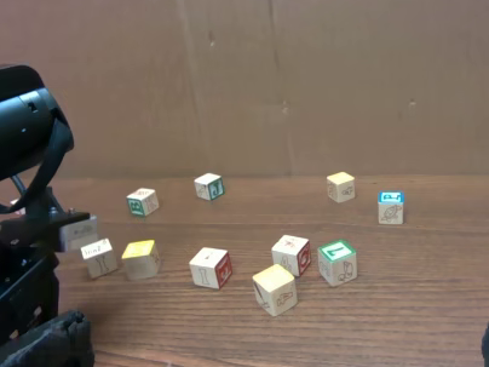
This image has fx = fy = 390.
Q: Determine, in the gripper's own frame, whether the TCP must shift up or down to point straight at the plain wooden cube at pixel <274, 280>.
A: down
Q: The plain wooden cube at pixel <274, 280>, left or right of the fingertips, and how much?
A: left by 2.2 cm
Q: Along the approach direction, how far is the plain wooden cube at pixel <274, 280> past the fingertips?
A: 22.3 cm
